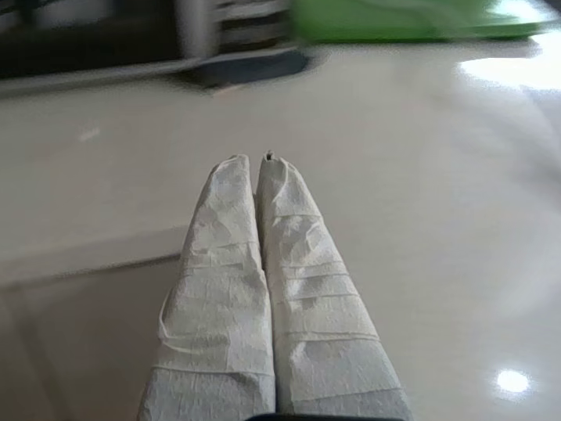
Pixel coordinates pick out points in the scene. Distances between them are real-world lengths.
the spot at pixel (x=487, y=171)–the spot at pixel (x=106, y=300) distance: 40.2 cm
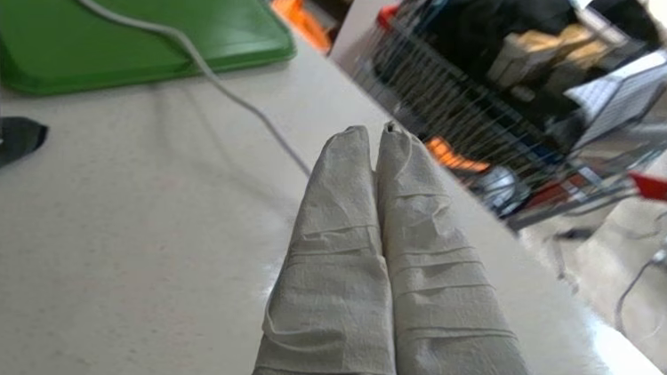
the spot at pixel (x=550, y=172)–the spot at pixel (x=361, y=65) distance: 51.7 cm
